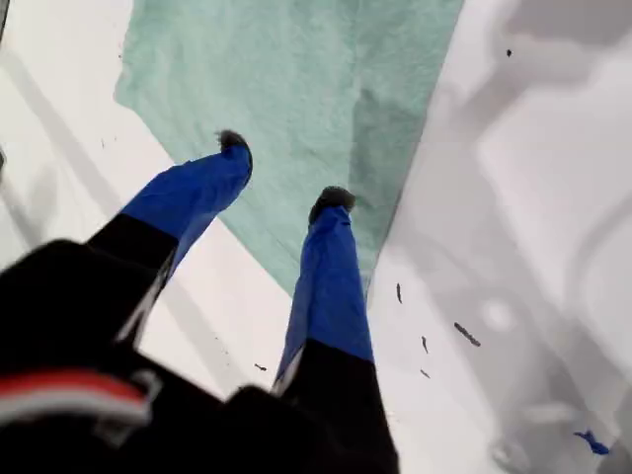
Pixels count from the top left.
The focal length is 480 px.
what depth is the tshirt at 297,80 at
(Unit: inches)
10.9

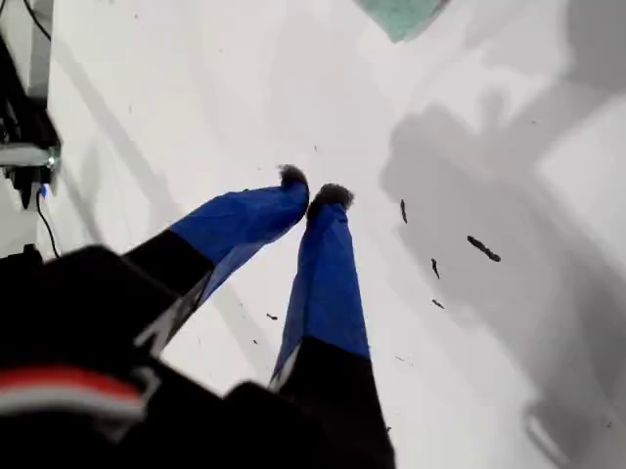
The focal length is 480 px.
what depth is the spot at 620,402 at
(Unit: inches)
6.5

